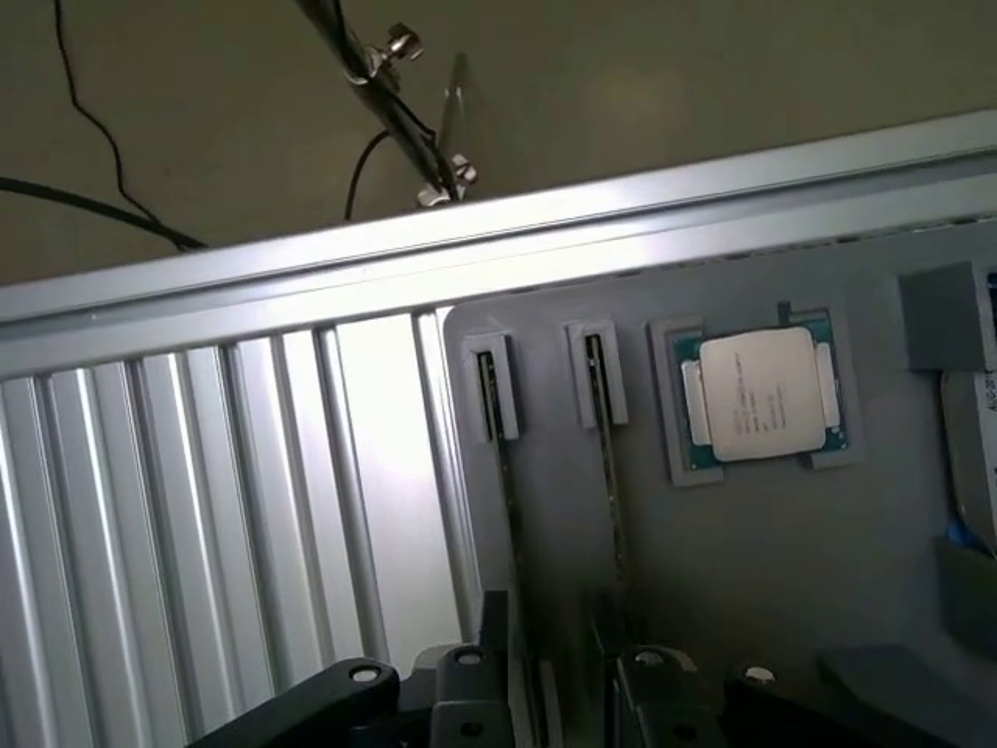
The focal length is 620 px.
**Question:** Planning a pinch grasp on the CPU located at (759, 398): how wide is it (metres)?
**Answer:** 0.051

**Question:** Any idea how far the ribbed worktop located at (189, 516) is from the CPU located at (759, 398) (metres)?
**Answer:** 0.223

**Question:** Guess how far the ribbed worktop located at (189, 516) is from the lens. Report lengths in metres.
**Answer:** 0.248

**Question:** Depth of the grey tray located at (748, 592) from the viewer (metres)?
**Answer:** 0.219

